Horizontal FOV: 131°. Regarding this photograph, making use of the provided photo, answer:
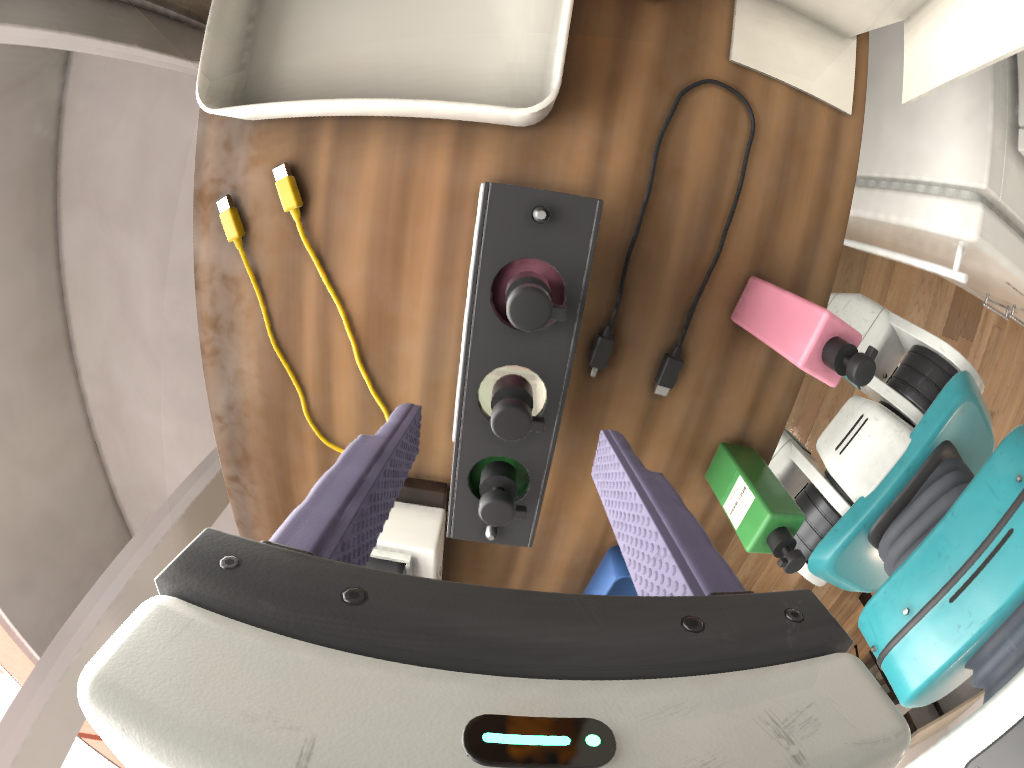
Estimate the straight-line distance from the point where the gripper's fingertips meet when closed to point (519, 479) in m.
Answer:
0.07

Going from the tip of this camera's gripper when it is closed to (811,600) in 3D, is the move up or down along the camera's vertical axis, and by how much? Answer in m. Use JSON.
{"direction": "down", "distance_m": 0.019}

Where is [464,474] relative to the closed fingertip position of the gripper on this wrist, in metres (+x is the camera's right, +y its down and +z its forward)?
(-0.027, 0.026, 0.052)

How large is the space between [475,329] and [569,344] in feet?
0.16

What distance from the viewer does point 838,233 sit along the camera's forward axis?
31.7 centimetres

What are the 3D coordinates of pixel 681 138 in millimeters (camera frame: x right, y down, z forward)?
(132, -191, 295)

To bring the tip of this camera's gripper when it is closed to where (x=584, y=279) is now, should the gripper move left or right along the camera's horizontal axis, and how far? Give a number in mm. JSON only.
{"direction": "right", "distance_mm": 37}

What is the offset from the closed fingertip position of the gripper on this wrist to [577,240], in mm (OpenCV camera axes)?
(33, -95, -3)

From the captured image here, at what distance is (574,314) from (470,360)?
58mm

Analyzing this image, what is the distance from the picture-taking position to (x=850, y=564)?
419 millimetres

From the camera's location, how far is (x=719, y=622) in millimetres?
67

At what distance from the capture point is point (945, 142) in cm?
29.4

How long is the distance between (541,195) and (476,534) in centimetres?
20.6

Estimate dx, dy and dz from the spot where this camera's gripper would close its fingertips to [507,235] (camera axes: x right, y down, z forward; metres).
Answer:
(-0.001, -0.097, -0.003)

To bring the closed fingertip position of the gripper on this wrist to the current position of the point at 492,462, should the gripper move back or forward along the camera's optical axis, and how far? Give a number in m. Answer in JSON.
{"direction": "forward", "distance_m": 0.055}

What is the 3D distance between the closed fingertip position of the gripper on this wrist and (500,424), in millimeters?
10

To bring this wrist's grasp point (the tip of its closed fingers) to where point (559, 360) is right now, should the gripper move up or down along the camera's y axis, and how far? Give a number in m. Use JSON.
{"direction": "up", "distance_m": 0.039}

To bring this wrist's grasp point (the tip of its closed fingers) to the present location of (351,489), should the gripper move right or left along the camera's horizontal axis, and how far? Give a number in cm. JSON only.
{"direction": "left", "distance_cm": 4.3}

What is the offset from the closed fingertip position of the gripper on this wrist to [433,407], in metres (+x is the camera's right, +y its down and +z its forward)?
(-0.068, -0.006, 0.187)

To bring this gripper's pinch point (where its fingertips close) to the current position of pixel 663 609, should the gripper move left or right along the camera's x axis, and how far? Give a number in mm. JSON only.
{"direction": "right", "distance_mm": 29}
